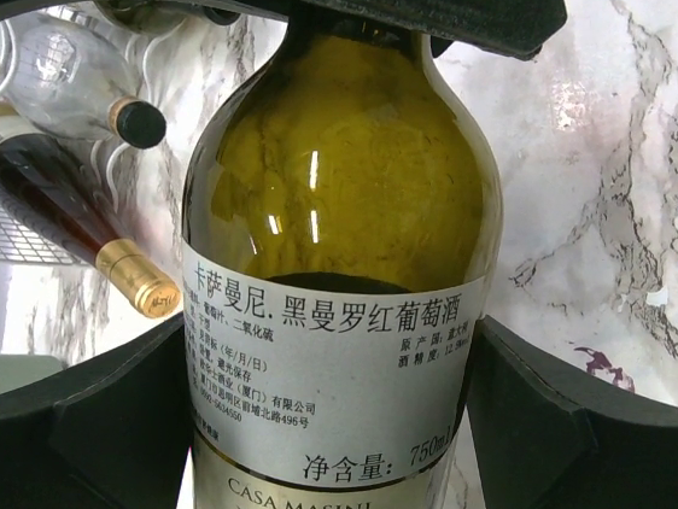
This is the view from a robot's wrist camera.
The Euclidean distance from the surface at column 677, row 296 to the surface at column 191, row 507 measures 315 mm.
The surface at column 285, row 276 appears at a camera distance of 89 mm.
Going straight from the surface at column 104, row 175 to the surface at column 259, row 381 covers 382 mm.
